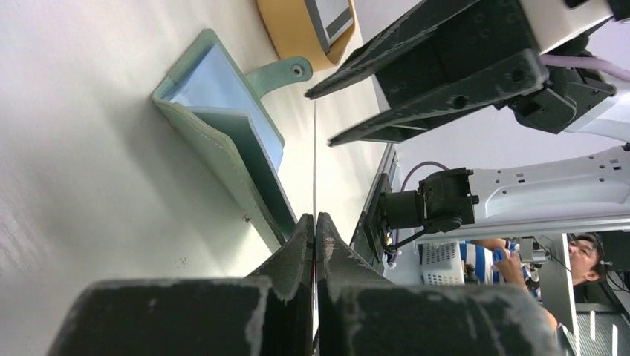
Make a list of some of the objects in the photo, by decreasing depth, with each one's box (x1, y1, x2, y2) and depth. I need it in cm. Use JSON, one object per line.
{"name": "yellow box", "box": [257, 0, 357, 71], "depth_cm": 26.9}
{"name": "green wallet", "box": [152, 29, 313, 251], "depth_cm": 24.0}

